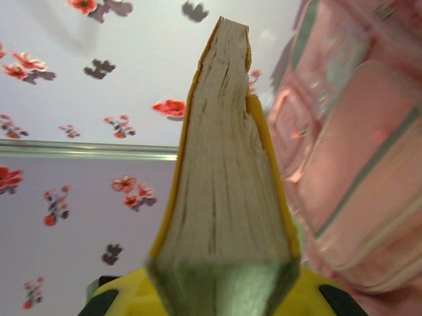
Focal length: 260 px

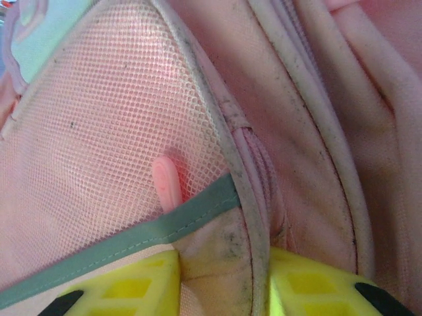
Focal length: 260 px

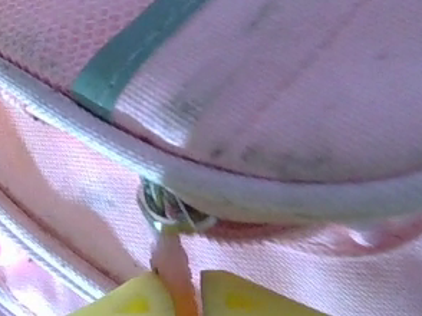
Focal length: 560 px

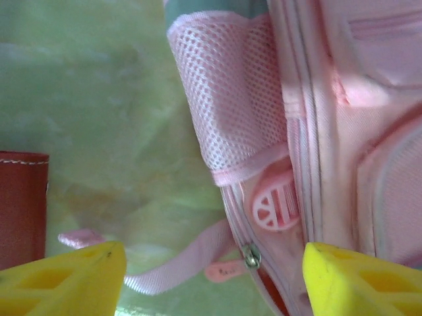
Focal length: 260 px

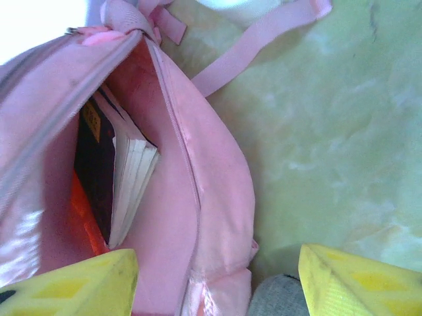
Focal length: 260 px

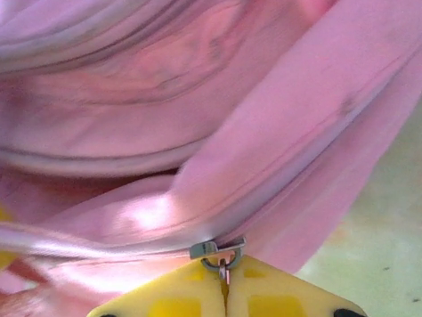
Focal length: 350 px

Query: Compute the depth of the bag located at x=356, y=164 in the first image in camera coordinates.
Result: 26.1 cm
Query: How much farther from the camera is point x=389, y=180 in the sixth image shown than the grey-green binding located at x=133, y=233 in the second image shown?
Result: 7.8 cm
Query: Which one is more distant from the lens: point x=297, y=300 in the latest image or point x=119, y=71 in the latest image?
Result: point x=119, y=71 in the latest image
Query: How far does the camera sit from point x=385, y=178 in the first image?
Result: 22.0 cm
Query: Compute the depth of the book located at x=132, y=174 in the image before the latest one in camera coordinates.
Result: 25.9 cm
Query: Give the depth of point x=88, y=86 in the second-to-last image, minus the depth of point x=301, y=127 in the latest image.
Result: 9.3 cm
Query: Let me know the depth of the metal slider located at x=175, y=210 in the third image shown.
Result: 9.1 cm
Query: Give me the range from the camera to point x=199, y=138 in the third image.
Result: 8.7 cm
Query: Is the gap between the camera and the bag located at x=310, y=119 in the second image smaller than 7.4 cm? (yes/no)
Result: no
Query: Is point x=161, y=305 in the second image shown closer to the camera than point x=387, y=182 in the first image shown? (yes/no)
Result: yes
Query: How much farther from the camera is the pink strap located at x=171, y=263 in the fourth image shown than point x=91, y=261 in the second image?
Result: 4.7 cm
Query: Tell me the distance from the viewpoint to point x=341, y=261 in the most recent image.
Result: 17.2 cm
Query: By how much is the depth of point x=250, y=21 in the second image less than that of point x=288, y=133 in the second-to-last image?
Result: 11.0 cm
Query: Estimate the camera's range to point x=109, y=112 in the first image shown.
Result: 64.0 cm
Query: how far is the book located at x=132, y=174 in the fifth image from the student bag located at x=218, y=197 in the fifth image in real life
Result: 11.1 cm
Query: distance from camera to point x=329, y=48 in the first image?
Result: 32.3 cm
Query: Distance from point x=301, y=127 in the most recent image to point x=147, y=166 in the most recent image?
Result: 5.2 cm
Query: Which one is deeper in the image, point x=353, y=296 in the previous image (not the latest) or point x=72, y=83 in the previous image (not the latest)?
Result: point x=72, y=83 in the previous image (not the latest)
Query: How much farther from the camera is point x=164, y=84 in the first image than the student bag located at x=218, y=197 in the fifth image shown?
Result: 37.4 cm
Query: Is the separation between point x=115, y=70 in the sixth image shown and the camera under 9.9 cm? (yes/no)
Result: no
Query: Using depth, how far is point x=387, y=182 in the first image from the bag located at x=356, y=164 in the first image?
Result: 4.6 cm
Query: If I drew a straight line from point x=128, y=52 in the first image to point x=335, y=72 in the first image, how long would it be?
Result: 36.4 cm
